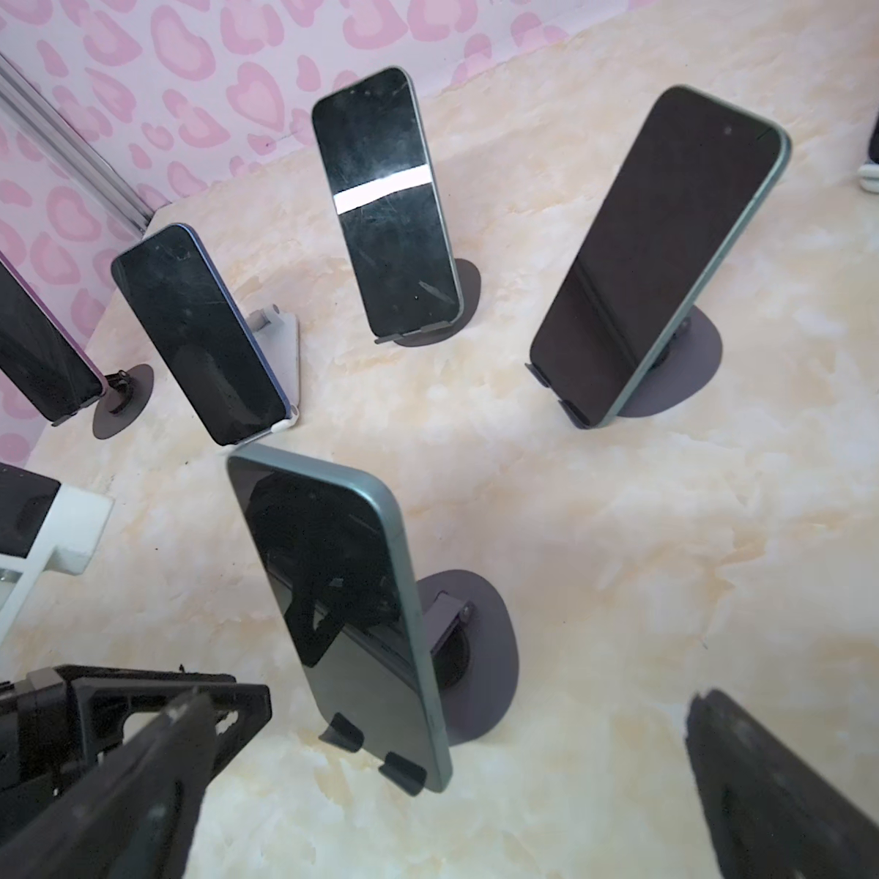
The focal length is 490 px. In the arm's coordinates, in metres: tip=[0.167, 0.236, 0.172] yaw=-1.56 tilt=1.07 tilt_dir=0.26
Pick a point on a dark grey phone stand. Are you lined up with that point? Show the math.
Dark grey phone stand: at (482, 654)
Spot straight below the gripper: (595, 744)
Offset right in the image ≈ -0.052 m
Offset up in the image ≈ 0.040 m
Image right, in the arm's axes = (cos(yaw), sin(yaw)) = (cos(-1.56), sin(-1.56)) = (0.011, -1.000)
Image up, in the arm's axes = (-sin(yaw), cos(yaw)) = (1.000, 0.011)
Move = offset right · image right + offset up · image up = -0.052 · (0.011, -1.000) + 0.040 · (1.000, 0.011) = (0.039, 0.052) m
Goal = tip + move = (0.167, 0.236) + (0.039, 0.052) = (0.206, 0.288) m
Length of the move = √(0.039² + 0.052²) = 0.065 m
Lined up (within 0.02 m)? 0.065 ≥ 0.02, so no
